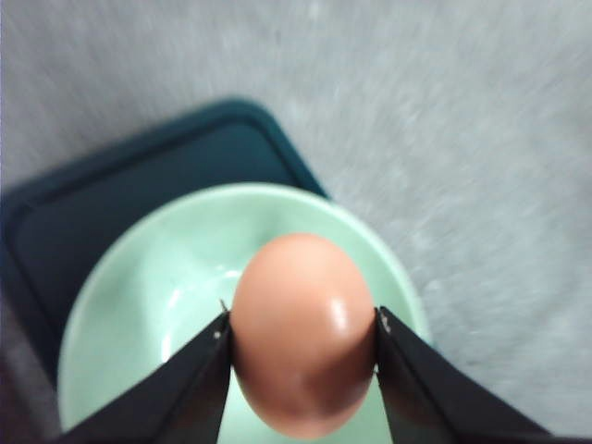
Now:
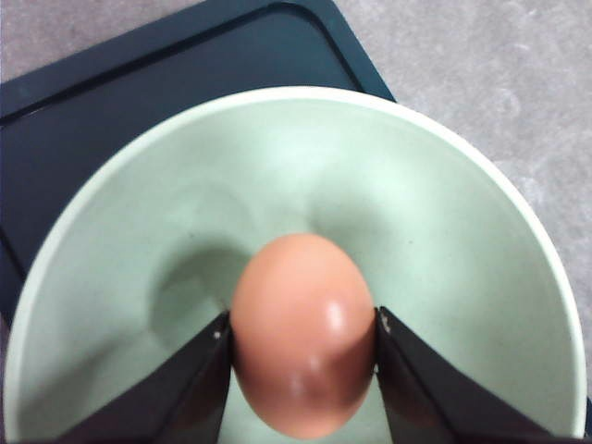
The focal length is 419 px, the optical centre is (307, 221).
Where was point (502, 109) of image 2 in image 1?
[395, 184]
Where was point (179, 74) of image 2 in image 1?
[163, 166]
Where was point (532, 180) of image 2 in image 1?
[418, 234]
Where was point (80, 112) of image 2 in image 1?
[90, 195]
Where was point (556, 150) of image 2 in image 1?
[434, 212]
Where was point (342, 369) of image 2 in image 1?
moved
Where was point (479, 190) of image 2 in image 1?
[362, 243]
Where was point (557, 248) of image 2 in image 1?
[438, 281]
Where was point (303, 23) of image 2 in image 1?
[252, 128]
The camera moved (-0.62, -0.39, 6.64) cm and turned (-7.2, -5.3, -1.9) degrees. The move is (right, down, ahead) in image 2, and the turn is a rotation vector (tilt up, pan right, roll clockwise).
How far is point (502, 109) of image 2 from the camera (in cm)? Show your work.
Match in image 1: (395, 184)
Lens distortion: small
With the camera's turn undone = (395, 184) rotated by (7.2, 5.3, 1.9) degrees = (441, 132)
Parallax in x = 441 - 502 = -61 px
Pixels from centre = 441 - 307 = 134 px
Depth = (focal length * move right - pixels from centre * move ahead) / parallax = (419 * (-0.62) - 134 * 6.64) / (-61) = (-259.78 - 889.76) / (-61) = -1149.54 / (-61) = 18.8 cm
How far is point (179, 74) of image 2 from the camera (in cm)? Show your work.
Match in image 1: (163, 166)
Lens distortion: small
With the camera's turn undone = (163, 166) rotated by (7.2, 5.3, 1.9) degrees = (205, 109)
Parallax in y = 109 - 74 = 35 px
Pixels from centre = 109 - 221 = -112 px
Depth = (focal length * move down - pixels from centre * move ahead) / parallax = (419 * (-0.39) - (-112) * 6.64) / 35 = (-163.41 - (-743.68)) / 35 = 580.27 / 35 = 16.6 cm
